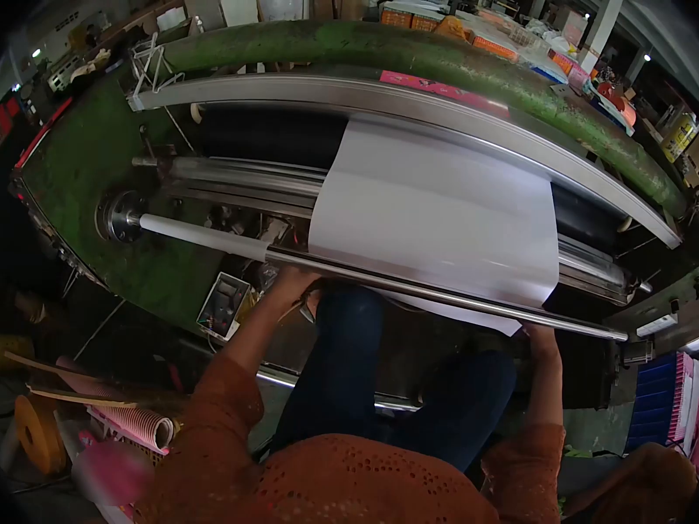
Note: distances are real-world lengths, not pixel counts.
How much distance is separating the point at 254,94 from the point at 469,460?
80.0 cm

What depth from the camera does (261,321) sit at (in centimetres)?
41.1

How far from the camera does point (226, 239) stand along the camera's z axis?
0.386m

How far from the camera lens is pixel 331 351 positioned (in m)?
0.484

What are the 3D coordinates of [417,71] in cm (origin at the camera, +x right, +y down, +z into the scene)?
(9.2, -26.3, 29.0)

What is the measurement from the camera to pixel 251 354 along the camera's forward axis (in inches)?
14.62

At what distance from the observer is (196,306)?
84.4 centimetres

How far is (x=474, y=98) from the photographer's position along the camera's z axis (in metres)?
0.752

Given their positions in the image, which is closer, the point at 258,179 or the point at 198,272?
the point at 258,179

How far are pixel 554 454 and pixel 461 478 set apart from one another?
18.1 centimetres

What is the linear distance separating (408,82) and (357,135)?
1.608 feet

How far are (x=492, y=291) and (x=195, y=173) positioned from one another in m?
0.614

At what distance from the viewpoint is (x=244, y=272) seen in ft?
3.458

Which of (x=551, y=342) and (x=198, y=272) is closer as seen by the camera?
(x=551, y=342)

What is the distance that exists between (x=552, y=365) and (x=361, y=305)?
1.272ft

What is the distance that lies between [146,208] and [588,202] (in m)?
1.020

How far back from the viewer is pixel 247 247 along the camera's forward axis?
0.377 m

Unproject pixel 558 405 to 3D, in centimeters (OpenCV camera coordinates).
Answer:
(35.0, 24.0, 29.8)

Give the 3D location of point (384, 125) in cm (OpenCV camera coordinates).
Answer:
(6.9, -27.5, 48.5)

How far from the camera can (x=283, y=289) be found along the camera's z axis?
0.439 metres
